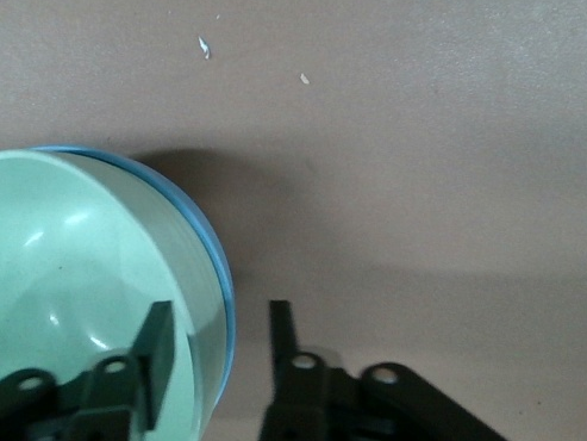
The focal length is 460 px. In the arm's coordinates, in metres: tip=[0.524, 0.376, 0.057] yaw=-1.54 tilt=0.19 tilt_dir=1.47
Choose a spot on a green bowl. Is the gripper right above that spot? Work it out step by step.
Green bowl: pixel (50, 248)
Where the gripper would land: (220, 325)
Offset right in the picture ≈ -0.089 m
Offset up in the picture ≈ 0.015 m
Picture right, in the arm's axes = (cos(yaw), sin(yaw)) = (cos(-1.54), sin(-1.54)) = (0.031, -1.000)
Picture up, in the arm's axes = (-sin(yaw), cos(yaw)) = (1.000, 0.031)
Move = offset right * picture right + offset up * picture up = -0.089 * (0.031, -1.000) + 0.015 * (1.000, 0.031) = (0.012, 0.089) m
Target = tip + move = (0.524, 0.376) + (0.012, 0.089) = (0.536, 0.465) m
Length of the move = sqrt(0.012^2 + 0.089^2) = 0.090 m
Lined up (within 0.02 m)? 0.090 >= 0.02, so no
